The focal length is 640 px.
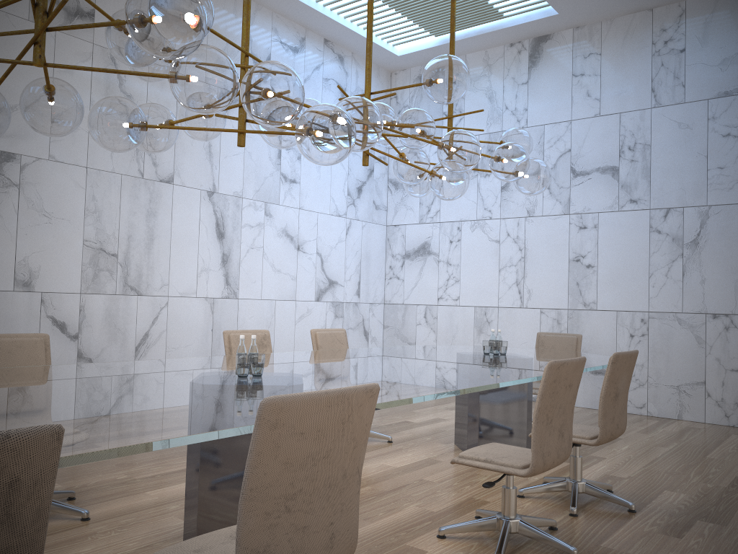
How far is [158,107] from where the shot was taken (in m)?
3.56

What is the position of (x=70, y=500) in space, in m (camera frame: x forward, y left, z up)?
(3.85, 1.80, -1.34)

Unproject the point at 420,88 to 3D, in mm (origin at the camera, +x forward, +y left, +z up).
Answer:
(10004, -807, 2950)

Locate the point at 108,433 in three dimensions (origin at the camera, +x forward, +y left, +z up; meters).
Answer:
(1.88, 0.77, -0.46)

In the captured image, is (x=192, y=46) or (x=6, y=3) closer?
(x=192, y=46)

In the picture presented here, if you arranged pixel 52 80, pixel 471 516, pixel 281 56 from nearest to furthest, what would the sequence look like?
pixel 52 80 < pixel 471 516 < pixel 281 56

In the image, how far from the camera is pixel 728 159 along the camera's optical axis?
287 inches

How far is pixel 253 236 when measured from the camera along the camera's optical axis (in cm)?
805

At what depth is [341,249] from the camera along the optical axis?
9405mm

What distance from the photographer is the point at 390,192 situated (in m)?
10.3

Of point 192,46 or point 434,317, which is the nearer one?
point 192,46

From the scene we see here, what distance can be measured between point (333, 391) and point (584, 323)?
7.05 metres

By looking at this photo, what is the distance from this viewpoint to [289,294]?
8548 mm

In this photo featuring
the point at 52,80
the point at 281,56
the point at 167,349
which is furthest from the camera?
the point at 281,56

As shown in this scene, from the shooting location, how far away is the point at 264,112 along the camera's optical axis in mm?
2735

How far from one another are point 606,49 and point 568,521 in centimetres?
654

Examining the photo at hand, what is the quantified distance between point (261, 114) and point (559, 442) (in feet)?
7.14

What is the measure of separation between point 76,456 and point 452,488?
3203 mm

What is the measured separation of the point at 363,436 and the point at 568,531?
217 cm

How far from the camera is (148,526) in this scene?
3457mm

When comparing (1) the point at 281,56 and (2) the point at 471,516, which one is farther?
(1) the point at 281,56

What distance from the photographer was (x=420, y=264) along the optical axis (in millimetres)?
9825

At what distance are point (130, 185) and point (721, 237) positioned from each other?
6.58 m
